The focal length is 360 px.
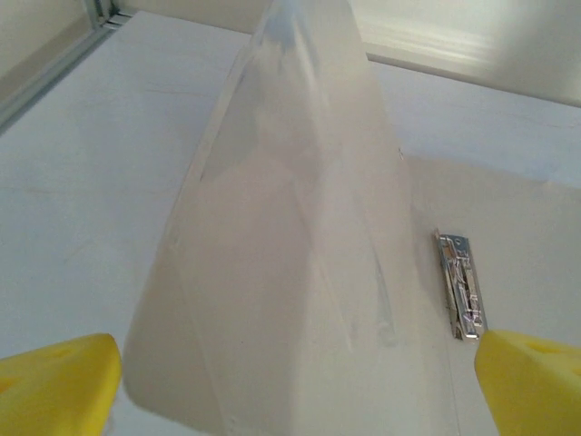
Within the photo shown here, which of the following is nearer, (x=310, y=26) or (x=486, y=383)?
(x=486, y=383)

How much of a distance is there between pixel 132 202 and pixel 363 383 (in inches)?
9.03

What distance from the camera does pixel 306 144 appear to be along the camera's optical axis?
0.38 metres

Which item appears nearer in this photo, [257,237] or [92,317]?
[92,317]

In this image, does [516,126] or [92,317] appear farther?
[516,126]

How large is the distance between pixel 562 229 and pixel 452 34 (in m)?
0.31

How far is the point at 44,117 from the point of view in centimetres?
35.2

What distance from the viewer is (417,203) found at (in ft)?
1.14

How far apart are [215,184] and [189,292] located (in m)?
0.11

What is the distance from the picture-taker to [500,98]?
1.659 ft

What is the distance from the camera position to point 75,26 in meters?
0.49

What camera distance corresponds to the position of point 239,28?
53.8 centimetres

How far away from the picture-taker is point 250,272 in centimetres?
27.5

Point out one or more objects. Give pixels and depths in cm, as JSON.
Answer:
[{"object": "raised cover", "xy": [272, 272], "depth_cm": 27.8}]

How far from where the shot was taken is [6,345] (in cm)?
22.0

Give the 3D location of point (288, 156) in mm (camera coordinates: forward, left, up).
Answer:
(368, 3, 62)

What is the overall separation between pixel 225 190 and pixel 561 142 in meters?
0.44

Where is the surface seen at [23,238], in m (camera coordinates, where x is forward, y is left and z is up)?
(0.266, 0.202, -0.016)
